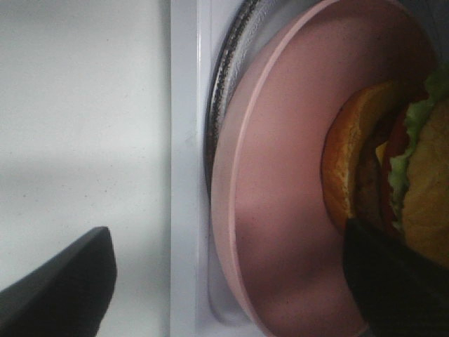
**Tell me if the round pink plate at <280, 175> is further right than the fingers. Return a boolean.**
True

**How far is the burger at <400, 175> from my fingertips, in cm? Just the number.**
10.6

**From the tips of the fingers, how far forward along the approach axis is the round pink plate at <280, 175>, in cm? Just the number.**
8.6

